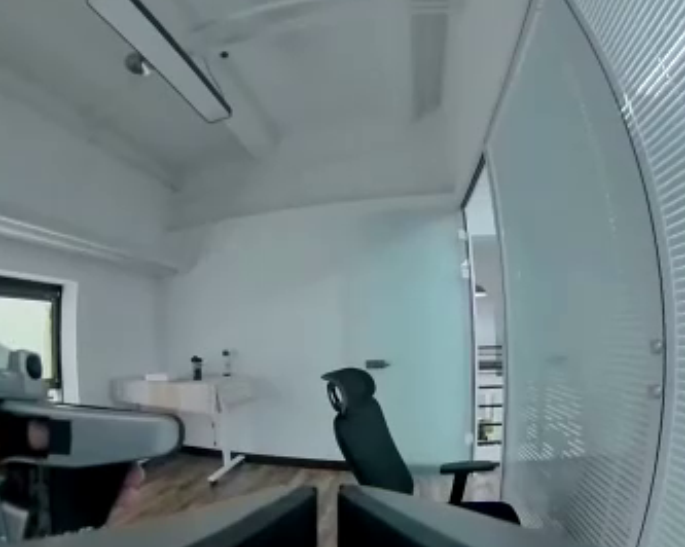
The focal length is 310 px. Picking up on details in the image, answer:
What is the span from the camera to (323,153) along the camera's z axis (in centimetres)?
336.0

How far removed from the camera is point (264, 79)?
2653 mm

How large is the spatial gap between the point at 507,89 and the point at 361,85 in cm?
182.5

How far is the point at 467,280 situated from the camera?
271.7 cm

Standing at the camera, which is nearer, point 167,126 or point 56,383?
point 56,383

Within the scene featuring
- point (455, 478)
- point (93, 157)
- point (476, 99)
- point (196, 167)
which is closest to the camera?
point (455, 478)

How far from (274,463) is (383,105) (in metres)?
3.849

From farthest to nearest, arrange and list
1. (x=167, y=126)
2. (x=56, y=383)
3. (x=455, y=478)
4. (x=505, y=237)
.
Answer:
(x=167, y=126) → (x=56, y=383) → (x=505, y=237) → (x=455, y=478)

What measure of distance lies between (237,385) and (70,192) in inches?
95.88

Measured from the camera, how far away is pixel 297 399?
2.776 meters

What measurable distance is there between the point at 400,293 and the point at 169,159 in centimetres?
311.7

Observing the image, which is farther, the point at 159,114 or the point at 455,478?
the point at 159,114

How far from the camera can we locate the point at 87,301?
246.9 cm

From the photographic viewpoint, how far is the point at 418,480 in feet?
7.423

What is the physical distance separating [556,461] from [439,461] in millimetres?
1776

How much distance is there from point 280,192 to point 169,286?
1.703 m

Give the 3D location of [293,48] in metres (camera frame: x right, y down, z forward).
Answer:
(-0.392, -1.898, 2.373)

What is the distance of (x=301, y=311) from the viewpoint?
296.9 centimetres

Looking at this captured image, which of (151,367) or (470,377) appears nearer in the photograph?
(470,377)

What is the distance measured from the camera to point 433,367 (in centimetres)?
259.3

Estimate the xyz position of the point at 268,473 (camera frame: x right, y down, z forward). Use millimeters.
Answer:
(-713, 1883, 2483)

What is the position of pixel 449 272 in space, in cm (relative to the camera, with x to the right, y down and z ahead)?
(97.3, -2.7, 276.3)

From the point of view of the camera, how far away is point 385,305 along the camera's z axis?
280.6 centimetres
